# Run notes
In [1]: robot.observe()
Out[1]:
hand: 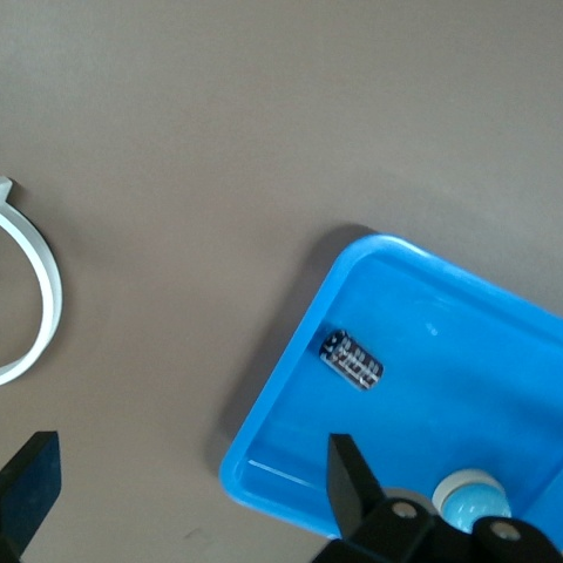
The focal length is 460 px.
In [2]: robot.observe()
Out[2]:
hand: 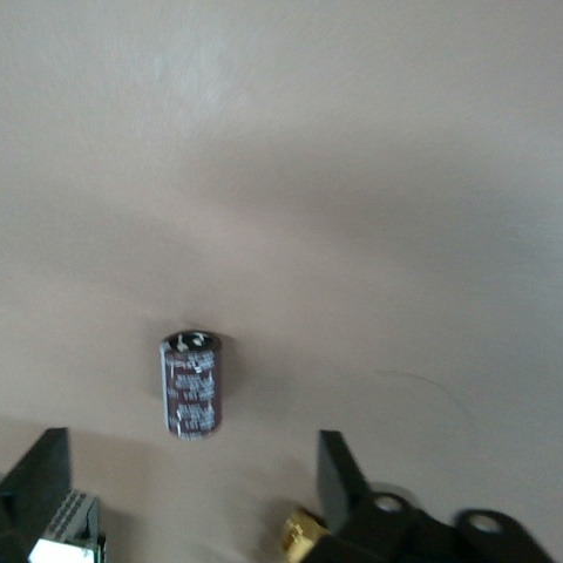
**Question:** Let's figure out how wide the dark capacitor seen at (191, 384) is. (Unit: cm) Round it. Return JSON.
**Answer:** {"estimate_cm": 3}

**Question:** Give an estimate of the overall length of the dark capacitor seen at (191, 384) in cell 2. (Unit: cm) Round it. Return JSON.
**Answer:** {"estimate_cm": 5}

